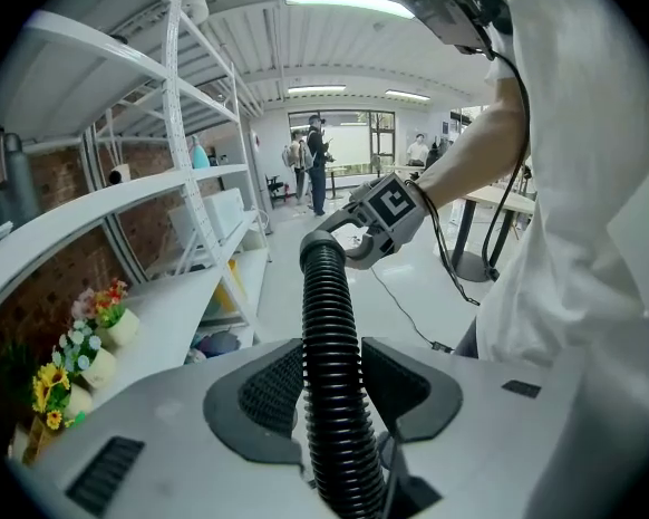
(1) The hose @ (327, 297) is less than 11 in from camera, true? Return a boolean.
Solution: True
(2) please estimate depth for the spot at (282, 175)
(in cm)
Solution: 466.5
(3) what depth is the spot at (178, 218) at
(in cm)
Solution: 74.8
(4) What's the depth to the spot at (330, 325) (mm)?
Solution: 109
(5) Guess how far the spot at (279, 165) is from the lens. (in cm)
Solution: 452.5
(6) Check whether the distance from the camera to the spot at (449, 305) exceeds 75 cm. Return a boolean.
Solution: True
